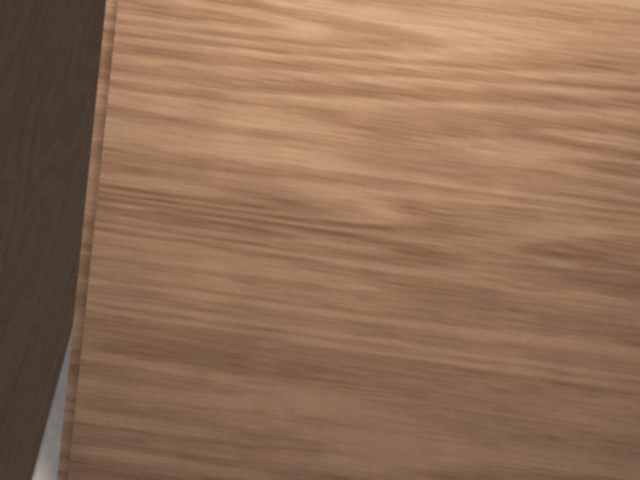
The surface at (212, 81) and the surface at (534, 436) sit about 0.33m from each other.
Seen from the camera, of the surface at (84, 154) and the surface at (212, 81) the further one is the surface at (84, 154).
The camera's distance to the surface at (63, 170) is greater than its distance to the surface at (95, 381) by 1.88m.
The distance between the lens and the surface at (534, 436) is 1.86m.
